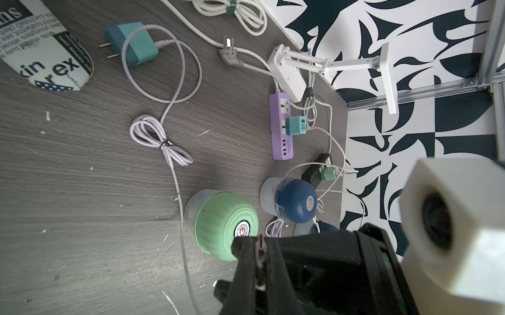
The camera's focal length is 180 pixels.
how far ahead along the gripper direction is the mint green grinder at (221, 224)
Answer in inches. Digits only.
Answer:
3.8
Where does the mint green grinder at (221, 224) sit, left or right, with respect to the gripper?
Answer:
left
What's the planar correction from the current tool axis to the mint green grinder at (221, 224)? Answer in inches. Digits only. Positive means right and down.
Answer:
-1.7, 3.5
